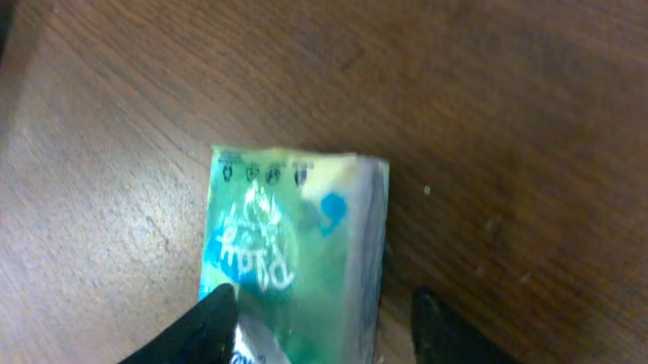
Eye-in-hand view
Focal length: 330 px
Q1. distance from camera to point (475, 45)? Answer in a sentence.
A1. The estimated depth of point (475, 45) from the camera is 9.6 centimeters.

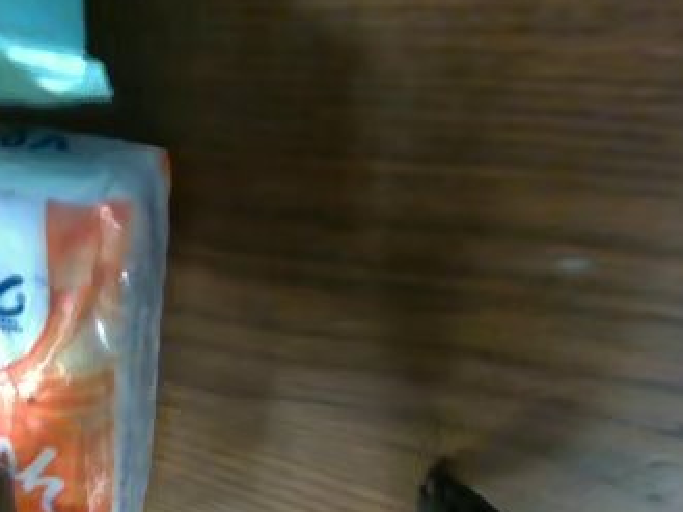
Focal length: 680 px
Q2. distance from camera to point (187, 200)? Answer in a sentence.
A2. The estimated depth of point (187, 200) from the camera is 9.1 centimeters.

